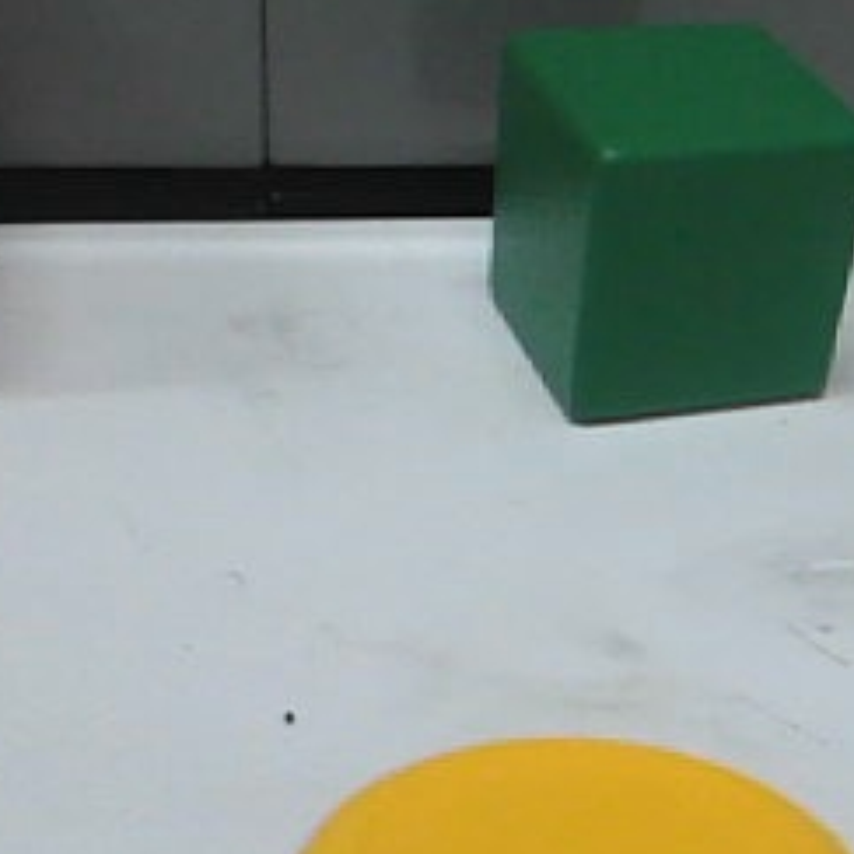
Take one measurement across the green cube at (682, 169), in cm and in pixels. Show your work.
True span ≈ 6.6 cm
Edge pixels: (682, 26), (682, 407)
Span in pixels = 407 - 26 = 381 px
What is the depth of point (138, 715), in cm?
22.5
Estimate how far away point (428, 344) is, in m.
0.307
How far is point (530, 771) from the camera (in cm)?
11.7
